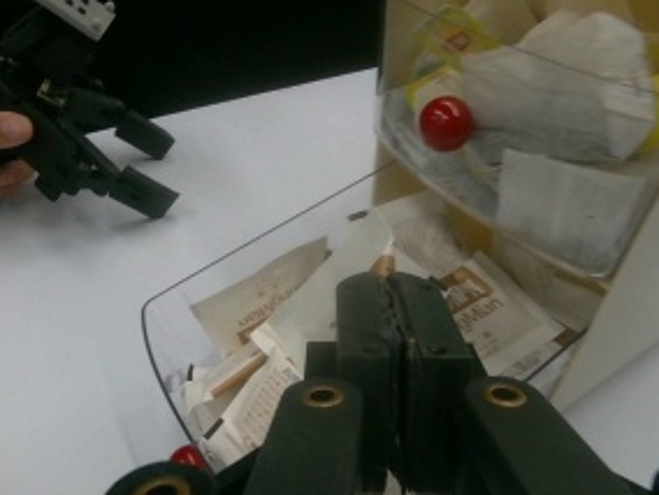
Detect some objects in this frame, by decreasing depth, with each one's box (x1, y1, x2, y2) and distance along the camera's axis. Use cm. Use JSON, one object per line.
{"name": "red ball", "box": [169, 444, 209, 469], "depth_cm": 18.0}
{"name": "red ball", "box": [420, 95, 473, 151], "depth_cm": 15.7}
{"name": "white plastic wrapper", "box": [497, 149, 645, 272], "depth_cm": 14.7}
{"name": "white plastic wrapper", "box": [462, 12, 657, 163], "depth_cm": 13.2}

